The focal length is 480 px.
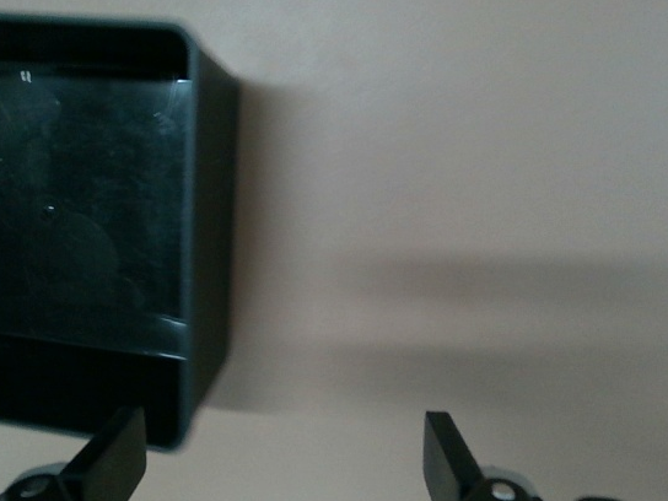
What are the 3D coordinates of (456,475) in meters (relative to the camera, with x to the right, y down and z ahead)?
(0.030, 0.055, 0.116)

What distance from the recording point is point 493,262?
0.335 meters

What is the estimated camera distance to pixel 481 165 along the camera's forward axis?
0.324 meters

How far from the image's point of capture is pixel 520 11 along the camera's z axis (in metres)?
0.305

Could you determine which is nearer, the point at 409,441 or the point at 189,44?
the point at 189,44

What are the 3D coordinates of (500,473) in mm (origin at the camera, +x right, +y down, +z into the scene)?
(126, 169, 361)

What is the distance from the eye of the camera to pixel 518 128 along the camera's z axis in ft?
1.040

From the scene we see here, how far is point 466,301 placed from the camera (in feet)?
1.121

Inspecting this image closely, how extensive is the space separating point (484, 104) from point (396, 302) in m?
0.148

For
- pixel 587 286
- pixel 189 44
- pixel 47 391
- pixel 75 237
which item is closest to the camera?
pixel 189 44

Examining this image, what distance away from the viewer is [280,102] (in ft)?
1.086

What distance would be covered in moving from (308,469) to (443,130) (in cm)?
27.9

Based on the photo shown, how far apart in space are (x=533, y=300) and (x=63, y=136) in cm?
35.8

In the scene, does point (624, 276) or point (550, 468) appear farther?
point (550, 468)

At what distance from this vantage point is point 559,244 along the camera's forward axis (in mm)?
327

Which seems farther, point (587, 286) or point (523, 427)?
point (523, 427)

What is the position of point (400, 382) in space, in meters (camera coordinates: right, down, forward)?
(0.050, 0.099, 0.358)

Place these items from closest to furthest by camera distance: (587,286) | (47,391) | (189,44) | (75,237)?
(189,44)
(47,391)
(587,286)
(75,237)

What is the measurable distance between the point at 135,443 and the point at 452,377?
0.260 meters

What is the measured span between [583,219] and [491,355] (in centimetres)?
11.4

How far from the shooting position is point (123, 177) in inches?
13.37

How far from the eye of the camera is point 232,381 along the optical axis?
0.373 meters

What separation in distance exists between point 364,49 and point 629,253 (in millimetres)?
225
